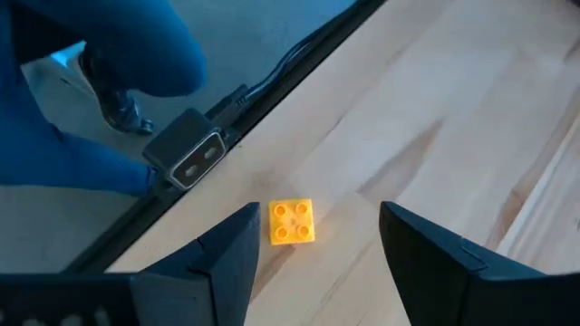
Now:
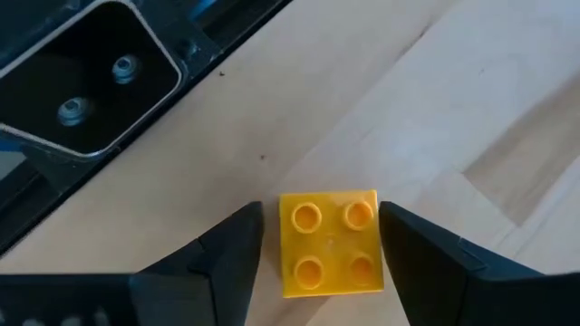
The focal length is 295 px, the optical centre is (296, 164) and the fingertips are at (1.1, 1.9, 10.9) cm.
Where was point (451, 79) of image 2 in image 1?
[352, 145]
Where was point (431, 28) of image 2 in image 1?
[344, 118]
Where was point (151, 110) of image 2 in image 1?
[211, 167]
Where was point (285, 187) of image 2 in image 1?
[272, 199]
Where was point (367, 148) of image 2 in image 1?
[309, 180]
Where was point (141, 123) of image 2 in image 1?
[205, 173]
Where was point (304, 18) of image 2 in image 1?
[280, 117]
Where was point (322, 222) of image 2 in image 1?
[287, 212]
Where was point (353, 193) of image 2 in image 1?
[300, 200]
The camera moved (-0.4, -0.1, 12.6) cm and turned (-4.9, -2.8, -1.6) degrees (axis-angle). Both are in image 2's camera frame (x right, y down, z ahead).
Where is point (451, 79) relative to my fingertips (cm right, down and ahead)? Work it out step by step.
Same point in image 1: (352, 145)
Lens distortion: small
Corrected for the turn = (352, 145) rotated by (4.9, 2.8, 1.6) degrees = (369, 121)
Parallax in x = 369 − 451 = -82 px
Pixels from centre = 369 − 296 = 73 px
Depth = (focal length × move right − pixels from centre × move ahead) / parallax = (295 × (-0.4) − 73 × 12.6) / (-82) = (-118 − 919.8) / (-82) = -1037.8 / (-82) = 12.7 cm
Right of the camera = (x − centre x) × depth / focal length = (451 − 296) × 12.7 / 295 = 6.7 cm
Down from the camera = (y − centre y) × depth / focal length = (79 − 164) × 12.7 / 295 = -3.7 cm
From the fingertips = (right, down, depth) − fingertips = (6.7, -3.7, 12.7) − (1.1, 1.9, 10.9) = (5.6, -5.6, 1.8) cm
Between the fingers? no
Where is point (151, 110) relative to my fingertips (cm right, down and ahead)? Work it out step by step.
Same point in image 1: (211, 167)
Lens distortion: small
Corrected for the turn = (211, 167) rotated by (4.9, 2.8, 1.6) degrees = (226, 140)
Parallax in x = 226 − 151 = 75 px
Pixels from centre = 226 − 296 = -70 px
Depth = (focal length × move right − pixels from centre × move ahead) / parallax = (295 × (-0.4) − (-70) × 12.6) / 75 = (-118 − (-882)) / 75 = 764 / 75 = 10.2 cm
Right of the camera = (x − centre x) × depth / focal length = (151 − 296) × 10.2 / 295 = -5.0 cm
Down from the camera = (y − centre y) × depth / focal length = (110 − 164) × 10.2 / 295 = -1.9 cm
From the fingertips = (right, down, depth) − fingertips = (-5.0, -1.9, 10.2) − (1.1, 1.9, 10.9) = (-6.1, -3.8, -0.7) cm
Between the fingers? no
